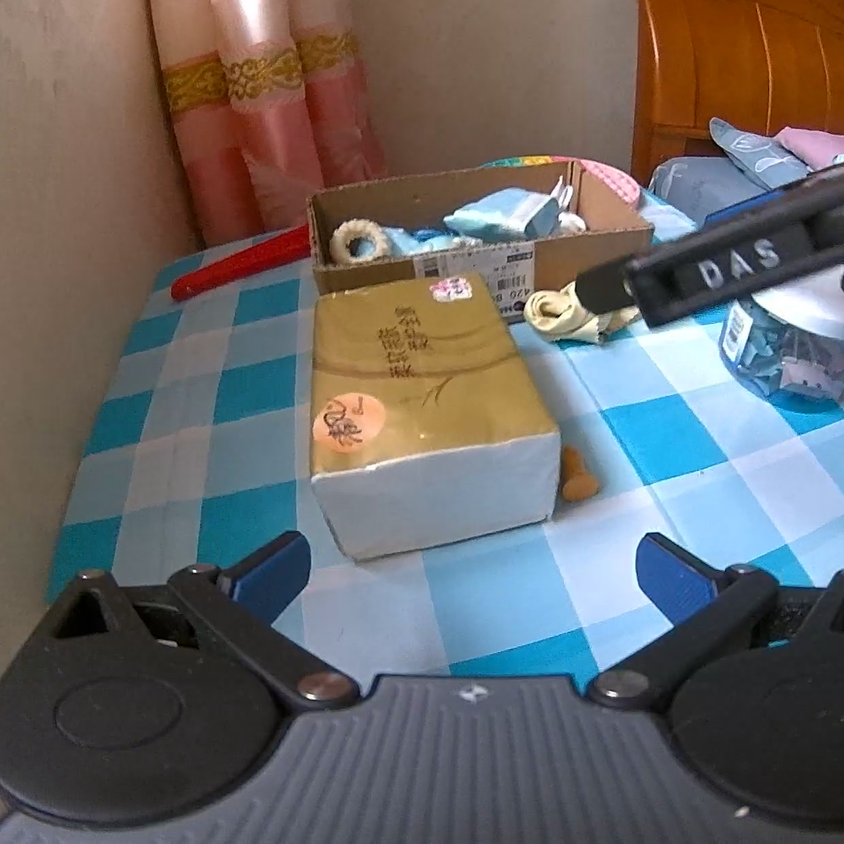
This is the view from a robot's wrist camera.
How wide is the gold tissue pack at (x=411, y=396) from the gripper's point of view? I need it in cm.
9 cm
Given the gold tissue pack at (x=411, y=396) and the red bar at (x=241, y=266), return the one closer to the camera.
The gold tissue pack, by the look of it.
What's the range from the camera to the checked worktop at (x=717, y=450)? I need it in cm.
The depth is 25 cm.
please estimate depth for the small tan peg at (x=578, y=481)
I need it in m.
Roughly 0.23 m.
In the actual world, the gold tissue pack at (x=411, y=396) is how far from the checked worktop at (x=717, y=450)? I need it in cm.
They're about 16 cm apart.
